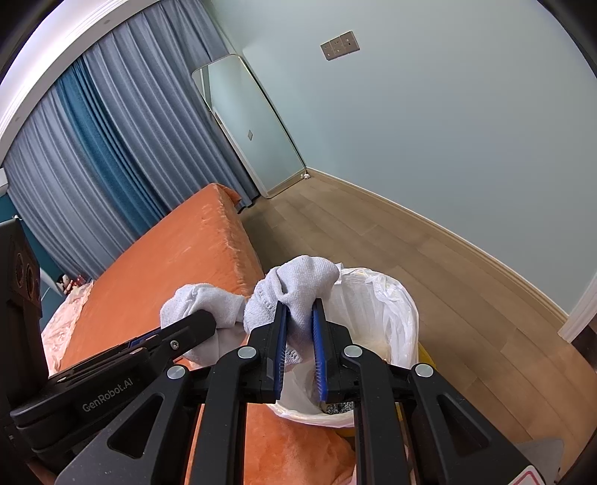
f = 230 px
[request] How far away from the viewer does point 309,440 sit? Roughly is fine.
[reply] The camera is 26 centimetres from point 309,440.
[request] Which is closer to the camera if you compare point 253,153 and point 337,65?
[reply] Point 337,65 is closest.
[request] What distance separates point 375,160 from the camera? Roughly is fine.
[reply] Roughly 108 centimetres.
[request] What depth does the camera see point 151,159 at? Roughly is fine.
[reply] About 156 centimetres from the camera.
